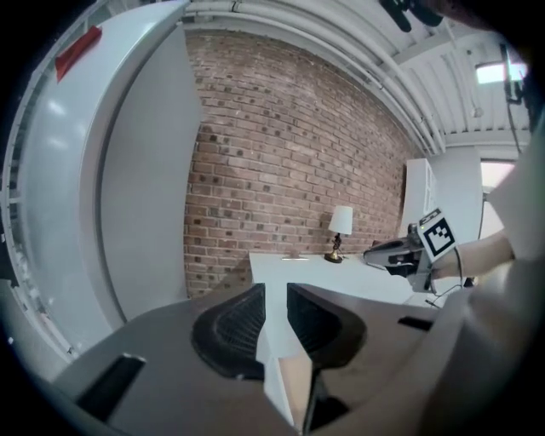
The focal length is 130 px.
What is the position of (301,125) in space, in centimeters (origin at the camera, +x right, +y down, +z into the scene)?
(19.0, -61.5, 73.5)

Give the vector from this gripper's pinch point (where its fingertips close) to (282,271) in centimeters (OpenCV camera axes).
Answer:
(4.2, 21.9, 51.1)

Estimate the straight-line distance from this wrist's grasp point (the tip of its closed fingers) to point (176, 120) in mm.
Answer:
544

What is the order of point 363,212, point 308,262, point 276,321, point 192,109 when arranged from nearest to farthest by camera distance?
point 276,321 → point 192,109 → point 308,262 → point 363,212

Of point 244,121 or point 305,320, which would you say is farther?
point 244,121

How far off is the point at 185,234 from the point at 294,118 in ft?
3.259

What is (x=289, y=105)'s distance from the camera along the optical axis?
0.689 meters

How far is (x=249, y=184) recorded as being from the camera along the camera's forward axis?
714 millimetres

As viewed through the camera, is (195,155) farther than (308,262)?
No

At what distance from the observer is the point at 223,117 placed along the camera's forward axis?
603 millimetres

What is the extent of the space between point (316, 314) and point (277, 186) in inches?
29.01

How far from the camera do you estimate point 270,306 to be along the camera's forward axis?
0.373 metres

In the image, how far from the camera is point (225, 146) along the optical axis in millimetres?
640

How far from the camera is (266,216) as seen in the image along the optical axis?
770 millimetres

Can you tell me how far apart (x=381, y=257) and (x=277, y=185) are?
64.3 cm

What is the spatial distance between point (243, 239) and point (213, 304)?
711 millimetres

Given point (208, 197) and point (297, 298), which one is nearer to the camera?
point (297, 298)

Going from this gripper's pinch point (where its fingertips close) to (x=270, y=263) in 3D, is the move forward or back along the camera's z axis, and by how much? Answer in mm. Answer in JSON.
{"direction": "forward", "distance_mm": 571}

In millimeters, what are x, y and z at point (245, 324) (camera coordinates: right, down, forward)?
(-18, 72, 71)

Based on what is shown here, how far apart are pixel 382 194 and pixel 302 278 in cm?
122.4

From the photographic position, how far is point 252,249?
77.7 cm

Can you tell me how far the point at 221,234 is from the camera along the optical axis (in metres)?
0.713

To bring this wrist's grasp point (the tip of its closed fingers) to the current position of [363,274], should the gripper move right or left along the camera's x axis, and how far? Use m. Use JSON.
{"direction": "right", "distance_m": 0.543}

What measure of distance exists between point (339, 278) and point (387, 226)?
112.7 centimetres

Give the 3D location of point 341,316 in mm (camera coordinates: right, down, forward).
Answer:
(33, 47, 48)

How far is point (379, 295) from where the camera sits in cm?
43.4

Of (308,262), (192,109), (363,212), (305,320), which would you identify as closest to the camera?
(305,320)
